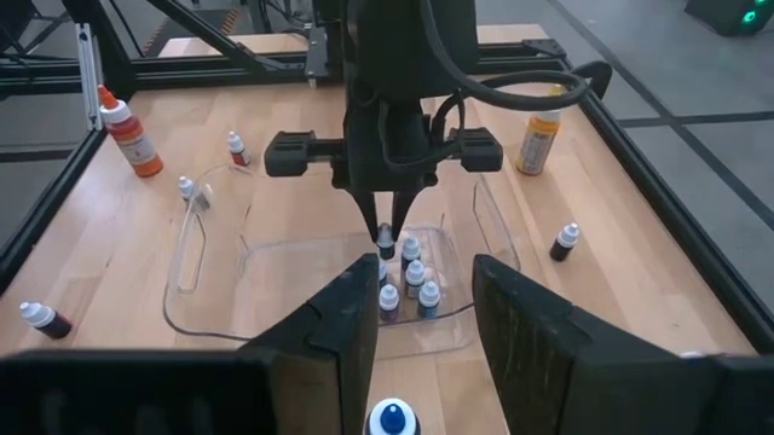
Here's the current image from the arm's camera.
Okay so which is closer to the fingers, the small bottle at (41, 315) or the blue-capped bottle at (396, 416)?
The blue-capped bottle.

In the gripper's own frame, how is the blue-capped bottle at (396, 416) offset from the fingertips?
Left 0.6 cm, down 13.3 cm, forward 7.8 cm.

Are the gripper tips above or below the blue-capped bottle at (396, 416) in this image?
Above.

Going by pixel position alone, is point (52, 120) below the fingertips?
No.

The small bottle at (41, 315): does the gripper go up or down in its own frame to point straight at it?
Down.

